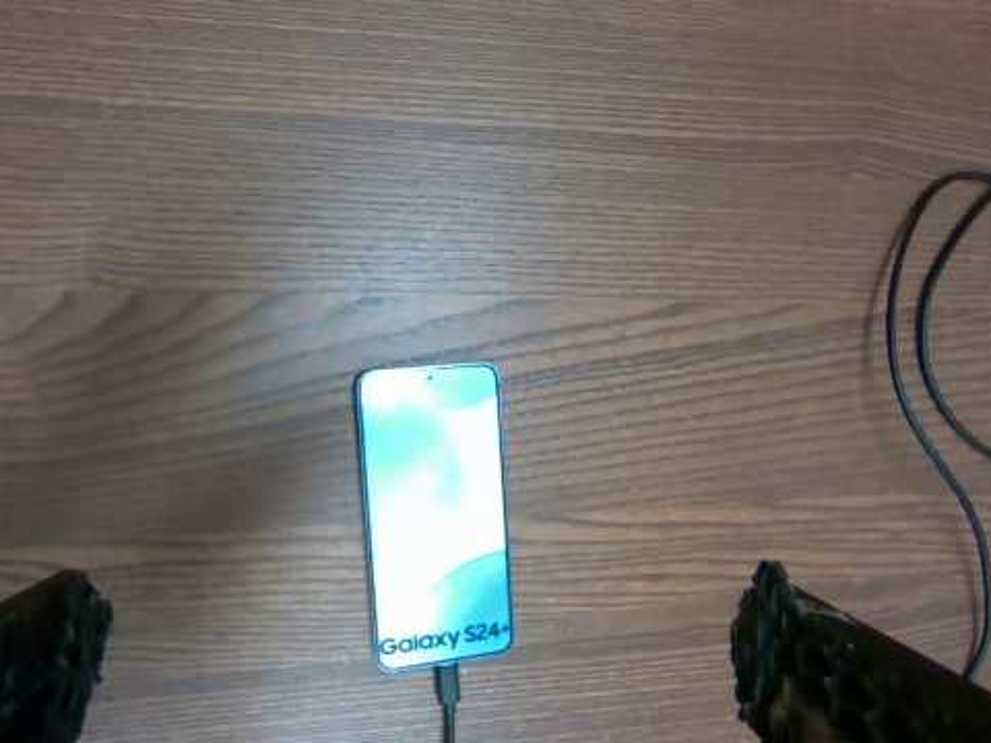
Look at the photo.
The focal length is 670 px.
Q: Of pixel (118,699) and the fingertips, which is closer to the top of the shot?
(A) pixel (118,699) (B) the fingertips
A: B
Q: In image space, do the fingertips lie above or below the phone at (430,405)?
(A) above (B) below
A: B
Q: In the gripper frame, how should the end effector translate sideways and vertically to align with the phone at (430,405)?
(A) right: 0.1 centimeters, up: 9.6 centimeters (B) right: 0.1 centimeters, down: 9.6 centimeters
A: B
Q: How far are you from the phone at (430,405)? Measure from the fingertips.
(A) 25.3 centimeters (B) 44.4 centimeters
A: A
